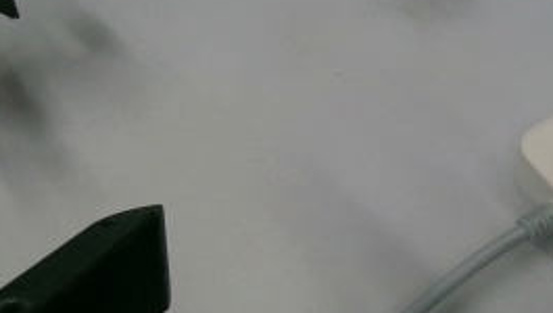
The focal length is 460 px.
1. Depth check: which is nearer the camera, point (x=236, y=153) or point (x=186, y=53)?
point (x=236, y=153)
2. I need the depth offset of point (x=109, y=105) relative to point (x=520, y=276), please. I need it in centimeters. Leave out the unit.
15.8
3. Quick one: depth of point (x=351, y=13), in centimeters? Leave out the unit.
30.6
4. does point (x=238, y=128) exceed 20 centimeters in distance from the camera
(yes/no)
Yes.
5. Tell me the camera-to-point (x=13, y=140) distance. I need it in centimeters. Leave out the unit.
35.5
